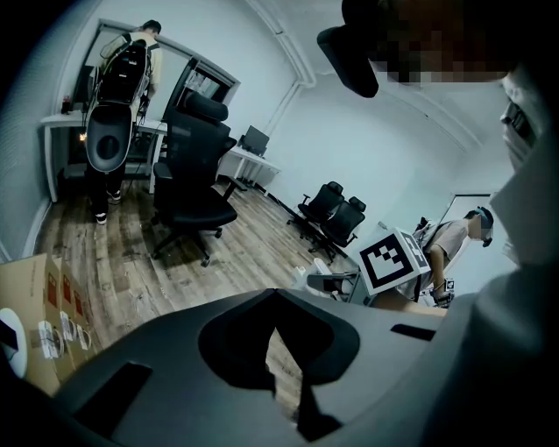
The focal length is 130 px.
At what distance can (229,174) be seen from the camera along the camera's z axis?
272.4 centimetres

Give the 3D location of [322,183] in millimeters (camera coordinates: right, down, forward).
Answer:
(901, -831, 2626)

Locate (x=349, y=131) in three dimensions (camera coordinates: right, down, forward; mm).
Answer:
(1383, -1819, 2157)

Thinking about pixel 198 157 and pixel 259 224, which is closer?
pixel 198 157

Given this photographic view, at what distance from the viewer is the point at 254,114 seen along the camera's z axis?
2139 millimetres

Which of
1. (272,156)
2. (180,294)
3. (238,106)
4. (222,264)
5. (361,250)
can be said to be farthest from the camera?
(272,156)

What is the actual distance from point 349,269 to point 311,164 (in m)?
2.28

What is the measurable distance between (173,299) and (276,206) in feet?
8.61

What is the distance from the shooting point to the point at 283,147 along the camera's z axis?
9.360ft

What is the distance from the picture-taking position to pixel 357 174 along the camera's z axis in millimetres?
2271

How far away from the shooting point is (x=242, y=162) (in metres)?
1.98

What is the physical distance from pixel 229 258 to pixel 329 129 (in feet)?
9.69

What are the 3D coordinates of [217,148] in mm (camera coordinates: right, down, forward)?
(-533, -654, 999)

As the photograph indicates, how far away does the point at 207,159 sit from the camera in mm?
963

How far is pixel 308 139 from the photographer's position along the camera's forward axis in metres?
2.56

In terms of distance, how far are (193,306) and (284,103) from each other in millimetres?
3707

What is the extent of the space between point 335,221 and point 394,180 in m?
1.39

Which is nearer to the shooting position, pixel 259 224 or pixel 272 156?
pixel 259 224

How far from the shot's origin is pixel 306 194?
283.5 cm

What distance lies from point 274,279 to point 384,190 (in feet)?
8.07

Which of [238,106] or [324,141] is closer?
[238,106]

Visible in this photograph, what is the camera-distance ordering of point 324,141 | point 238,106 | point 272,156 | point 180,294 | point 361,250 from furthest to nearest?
point 272,156, point 324,141, point 238,106, point 180,294, point 361,250

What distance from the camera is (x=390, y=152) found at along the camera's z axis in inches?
74.04
